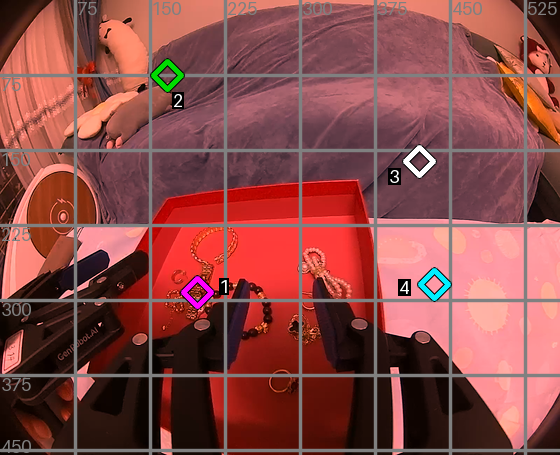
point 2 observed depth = 958 mm
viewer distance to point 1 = 199 mm
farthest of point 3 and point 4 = point 3
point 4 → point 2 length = 1532 mm
